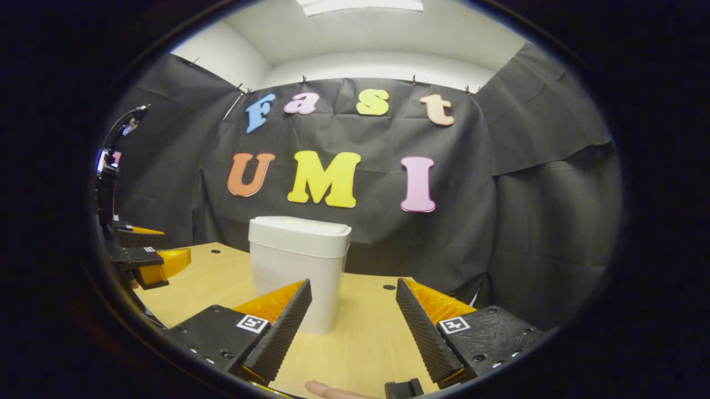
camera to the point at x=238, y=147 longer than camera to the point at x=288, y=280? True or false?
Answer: True.
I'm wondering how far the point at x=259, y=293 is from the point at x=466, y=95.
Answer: 150.9 cm.
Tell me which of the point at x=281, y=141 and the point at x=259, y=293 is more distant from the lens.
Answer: The point at x=281, y=141.
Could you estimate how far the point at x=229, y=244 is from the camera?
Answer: 85.0 cm.
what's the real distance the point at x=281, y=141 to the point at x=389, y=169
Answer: 64.7 cm.
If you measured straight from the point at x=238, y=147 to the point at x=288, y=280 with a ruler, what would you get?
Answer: 106.3 cm.
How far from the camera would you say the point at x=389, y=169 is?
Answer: 84.4 cm.
